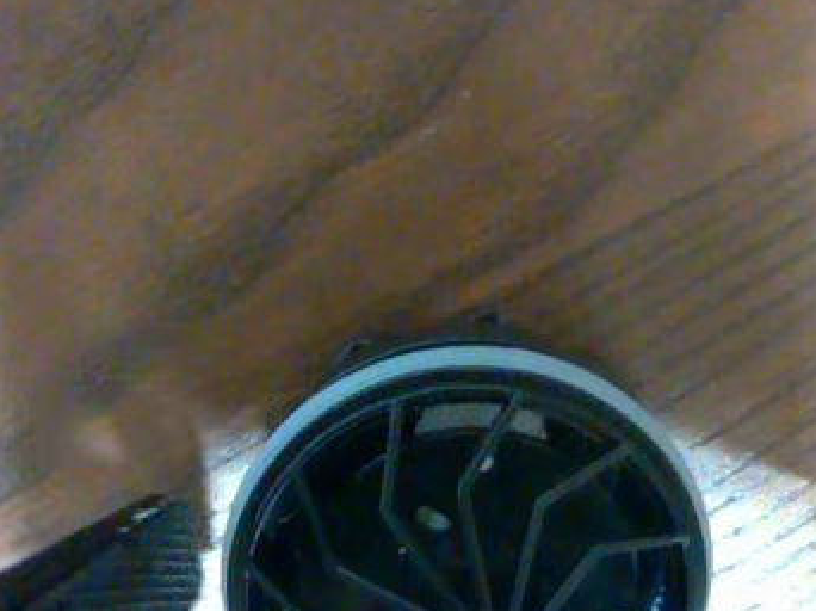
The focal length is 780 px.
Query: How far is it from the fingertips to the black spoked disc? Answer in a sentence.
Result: I'd put it at 23mm.
